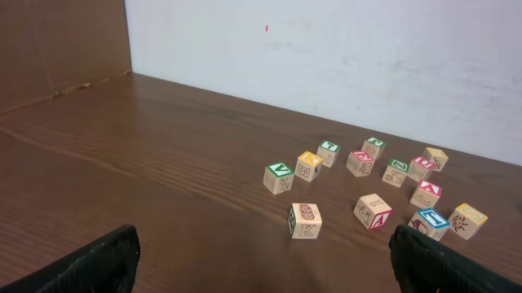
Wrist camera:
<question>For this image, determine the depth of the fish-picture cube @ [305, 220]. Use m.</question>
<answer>~0.292 m</answer>
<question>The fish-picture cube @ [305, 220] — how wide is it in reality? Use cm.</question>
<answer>~3.9 cm</answer>
